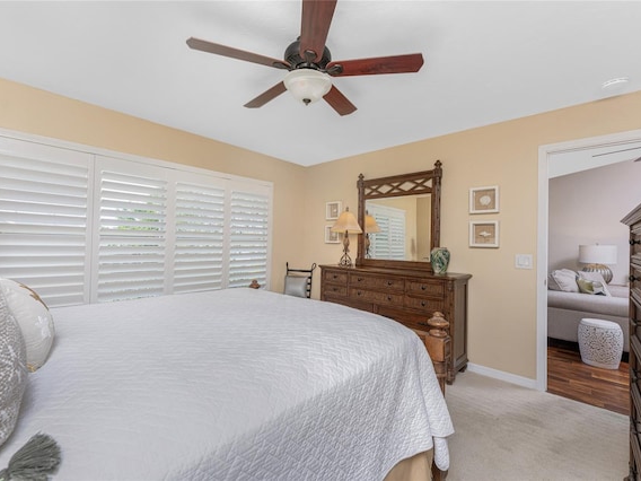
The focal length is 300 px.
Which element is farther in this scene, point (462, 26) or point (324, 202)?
point (324, 202)

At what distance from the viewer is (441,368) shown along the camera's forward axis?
1.63 meters

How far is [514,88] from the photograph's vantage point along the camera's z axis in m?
2.33

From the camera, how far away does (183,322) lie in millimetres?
1419

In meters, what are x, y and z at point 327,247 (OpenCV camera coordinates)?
(0.10, 0.11, 4.40)

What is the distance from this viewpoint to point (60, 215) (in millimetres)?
2605

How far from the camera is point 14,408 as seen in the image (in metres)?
0.63

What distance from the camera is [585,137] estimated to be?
253 cm

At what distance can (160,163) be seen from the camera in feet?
10.5

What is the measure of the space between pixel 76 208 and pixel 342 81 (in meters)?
2.52

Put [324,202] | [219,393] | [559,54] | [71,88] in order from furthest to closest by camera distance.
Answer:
[324,202] → [71,88] → [559,54] → [219,393]

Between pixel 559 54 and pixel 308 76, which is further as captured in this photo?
pixel 559 54

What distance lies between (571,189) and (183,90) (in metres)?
5.89

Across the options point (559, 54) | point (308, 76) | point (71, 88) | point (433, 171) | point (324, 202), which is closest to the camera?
point (308, 76)

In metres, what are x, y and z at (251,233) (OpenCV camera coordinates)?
(-0.92, -0.10, 4.01)

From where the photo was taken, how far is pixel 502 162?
9.64ft

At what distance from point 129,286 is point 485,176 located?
3690mm

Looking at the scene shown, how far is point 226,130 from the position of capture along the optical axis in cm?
333

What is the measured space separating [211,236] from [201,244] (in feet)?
0.51

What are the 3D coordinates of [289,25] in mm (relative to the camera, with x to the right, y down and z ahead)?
(-173, -1191, 1686)

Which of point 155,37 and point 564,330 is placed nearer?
point 155,37

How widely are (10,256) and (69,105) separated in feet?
4.42

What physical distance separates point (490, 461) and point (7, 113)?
13.7 feet
